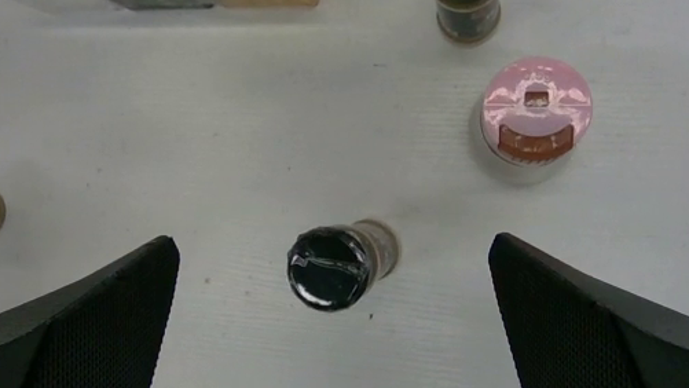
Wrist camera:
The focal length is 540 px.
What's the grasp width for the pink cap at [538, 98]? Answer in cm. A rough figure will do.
Approximately 5 centimeters.

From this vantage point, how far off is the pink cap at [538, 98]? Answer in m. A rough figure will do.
Approximately 0.24 meters.

